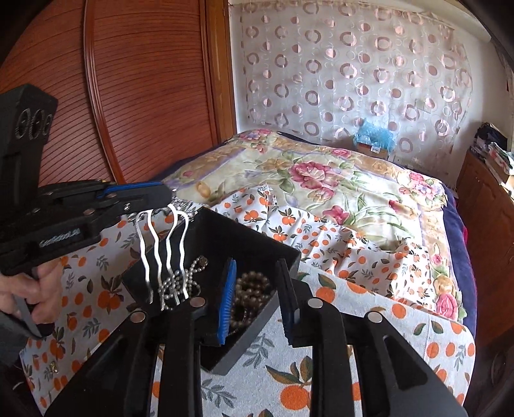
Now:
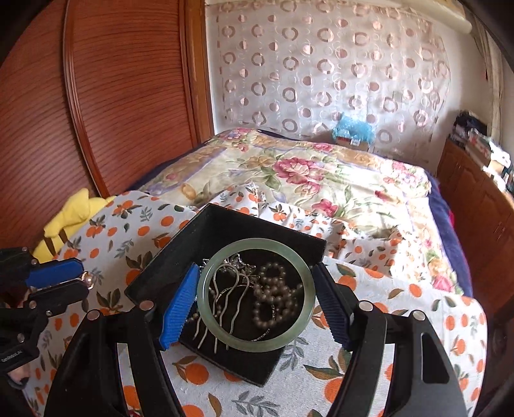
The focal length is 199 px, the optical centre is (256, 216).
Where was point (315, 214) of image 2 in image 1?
[324, 220]
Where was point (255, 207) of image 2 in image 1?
[265, 211]
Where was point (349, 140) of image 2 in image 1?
[369, 146]
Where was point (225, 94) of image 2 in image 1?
[249, 94]
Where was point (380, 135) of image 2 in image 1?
[401, 144]
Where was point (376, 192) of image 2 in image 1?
[390, 202]
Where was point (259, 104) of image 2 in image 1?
[281, 106]
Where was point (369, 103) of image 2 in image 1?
[391, 110]
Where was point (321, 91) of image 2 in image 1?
[344, 96]
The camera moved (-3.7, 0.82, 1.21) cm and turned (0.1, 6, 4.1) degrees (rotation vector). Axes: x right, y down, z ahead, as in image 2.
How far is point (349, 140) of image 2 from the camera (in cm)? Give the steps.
Same point in image 1: (369, 146)
Lens distortion: too large to triangulate
Estimated depth: about 147.7 cm
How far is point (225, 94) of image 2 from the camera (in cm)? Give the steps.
Same point in image 1: (249, 94)
Lens distortion: too large to triangulate
Estimated depth: about 182.2 cm
